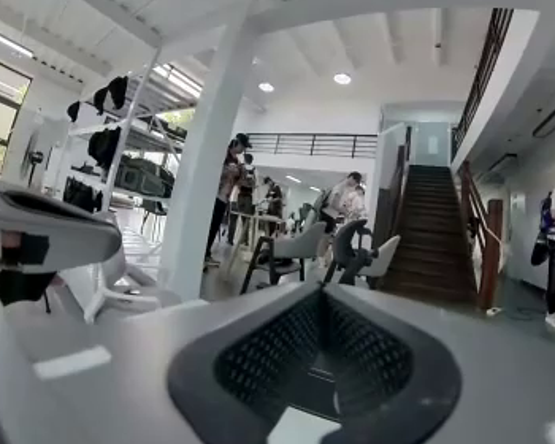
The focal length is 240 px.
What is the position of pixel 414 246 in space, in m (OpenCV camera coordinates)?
(2.138, 0.471, 3.432)

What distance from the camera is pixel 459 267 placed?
2.817m

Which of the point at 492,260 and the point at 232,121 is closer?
the point at 232,121

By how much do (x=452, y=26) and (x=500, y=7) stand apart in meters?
4.610

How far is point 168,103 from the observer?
196.5 cm

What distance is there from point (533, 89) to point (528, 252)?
2899mm

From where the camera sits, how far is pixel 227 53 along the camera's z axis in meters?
1.580

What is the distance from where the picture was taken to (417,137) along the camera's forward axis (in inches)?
230.78

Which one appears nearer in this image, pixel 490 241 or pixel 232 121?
pixel 232 121

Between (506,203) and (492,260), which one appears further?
(506,203)

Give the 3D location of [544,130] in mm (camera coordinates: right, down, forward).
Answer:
(3227, -931, 1634)

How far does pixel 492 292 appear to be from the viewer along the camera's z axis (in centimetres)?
205.2

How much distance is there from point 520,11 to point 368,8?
4.447ft

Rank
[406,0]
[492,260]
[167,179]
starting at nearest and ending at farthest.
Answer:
[406,0] < [167,179] < [492,260]

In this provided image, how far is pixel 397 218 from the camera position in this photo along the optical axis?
3878 mm

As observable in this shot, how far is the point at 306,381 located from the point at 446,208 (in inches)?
187.12

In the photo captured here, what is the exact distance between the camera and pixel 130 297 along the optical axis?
115.7 centimetres

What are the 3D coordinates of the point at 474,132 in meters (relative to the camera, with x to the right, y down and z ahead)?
(3.085, -1.292, 2.746)

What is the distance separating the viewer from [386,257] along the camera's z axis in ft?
4.499

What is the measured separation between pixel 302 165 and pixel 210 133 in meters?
5.181

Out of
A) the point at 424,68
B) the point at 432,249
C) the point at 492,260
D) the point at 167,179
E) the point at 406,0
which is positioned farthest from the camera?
the point at 424,68

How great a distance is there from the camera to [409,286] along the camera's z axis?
289.6 cm

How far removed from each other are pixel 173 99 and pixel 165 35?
4.429ft
